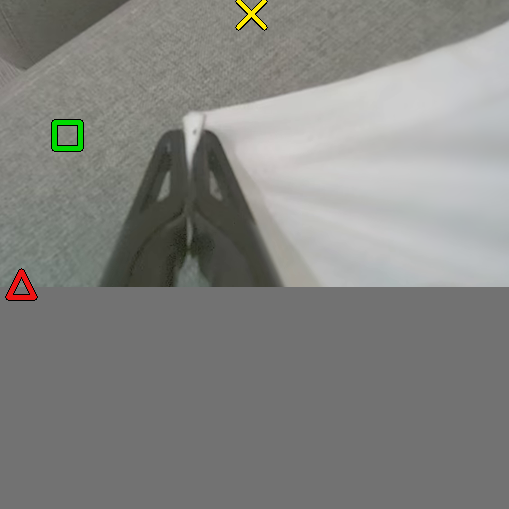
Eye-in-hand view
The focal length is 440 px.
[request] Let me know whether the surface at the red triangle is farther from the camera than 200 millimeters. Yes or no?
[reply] No.
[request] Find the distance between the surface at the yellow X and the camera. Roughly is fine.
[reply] 149 millimeters.
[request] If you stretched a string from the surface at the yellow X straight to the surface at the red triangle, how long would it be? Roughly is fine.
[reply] 108 millimeters.
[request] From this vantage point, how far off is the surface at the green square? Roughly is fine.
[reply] 128 millimeters.
